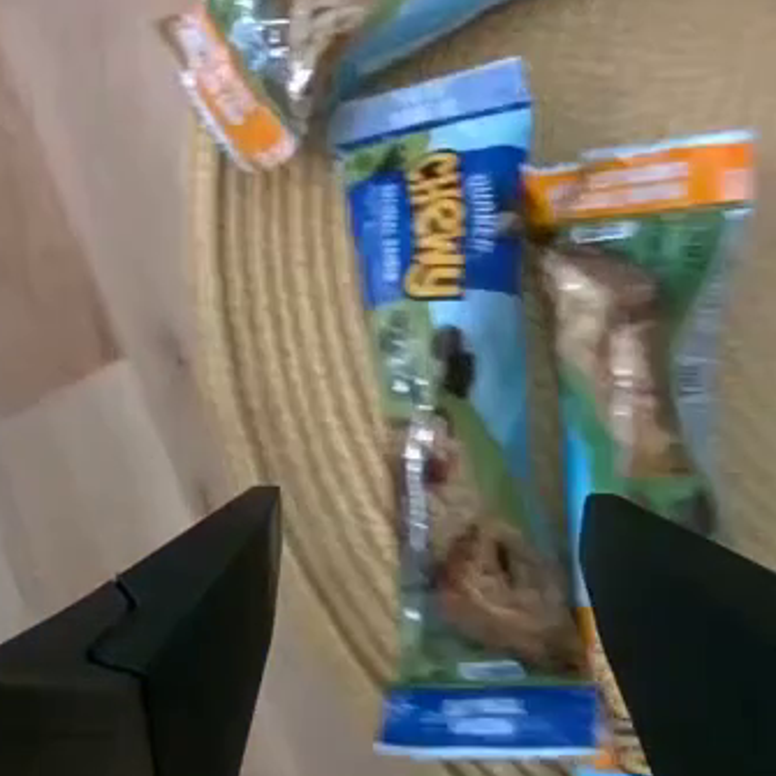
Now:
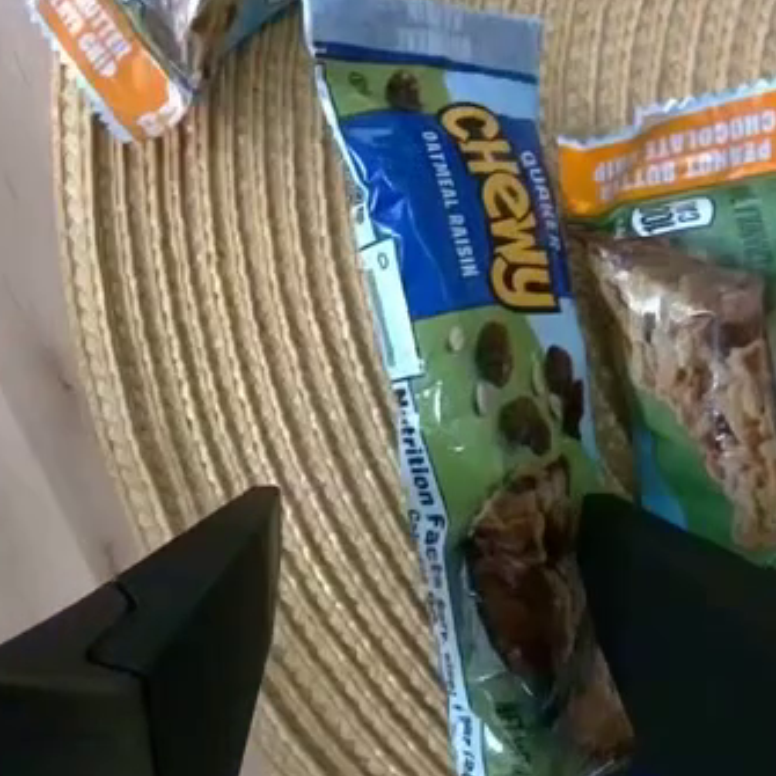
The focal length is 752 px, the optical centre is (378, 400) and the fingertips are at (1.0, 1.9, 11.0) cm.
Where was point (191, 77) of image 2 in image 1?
[298, 126]
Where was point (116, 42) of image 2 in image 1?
[245, 100]
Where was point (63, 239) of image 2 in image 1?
[188, 246]
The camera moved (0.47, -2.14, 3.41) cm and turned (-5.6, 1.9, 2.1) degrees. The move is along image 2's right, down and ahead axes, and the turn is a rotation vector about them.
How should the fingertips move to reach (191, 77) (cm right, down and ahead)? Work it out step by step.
In image 1: (298, 126)
Lens distortion: small
Corrected for the turn = (298, 126) rotated by (5.6, -1.9, -2.1) degrees = (257, 42)
Shift in x = 257 − 191 = 66 px
Pixels from centre = 257 − 378 = -121 px
Depth = (focal length × move right − pixels from centre × move ahead) / shift = (752 × 0.47 − (-121) × 3.41) / 66 = (353.44 − (-412.61)) / 66 = 766.05 / 66 = 11.6 cm
Right of the camera = (x − centre x) × depth / focal length = (191 − 378) × 11.6 / 752 = -2.9 cm
Down from the camera = (y − centre y) × depth / focal length = (77 − 400) × 11.6 / 752 = -5.0 cm
Offset = (right, down, depth) − fingertips = (-2.9, -5.0, 11.6) − (1.0, 1.9, 11.0) = (-3.9, -6.9, 0.6) cm
Between the fingers? no
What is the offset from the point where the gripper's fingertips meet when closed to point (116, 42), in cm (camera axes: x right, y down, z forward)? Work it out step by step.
In image 1: (245, 100)
Lens distortion: small
Corrected for the turn = (245, 100) rotated by (5.6, -1.9, -2.1) degrees = (200, 15)
Shift in x = 200 − 116 = 84 px
Pixels from centre = 200 − 378 = -178 px
Depth = (focal length × move right − pixels from centre × move ahead) / shift = (752 × 0.47 − (-178) × 3.41) / 84 = (353.44 − (-606.98)) / 84 = 960.42 / 84 = 11.4 cm
Right of the camera = (x − centre x) × depth / focal length = (116 − 378) × 11.4 / 752 = -4.0 cm
Down from the camera = (y − centre y) × depth / focal length = (42 − 400) × 11.4 / 752 = -5.4 cm
Offset = (right, down, depth) − fingertips = (-4.0, -5.4, 11.4) − (1.0, 1.9, 11.0) = (-5.0, -7.3, 0.4) cm
Between the fingers? no
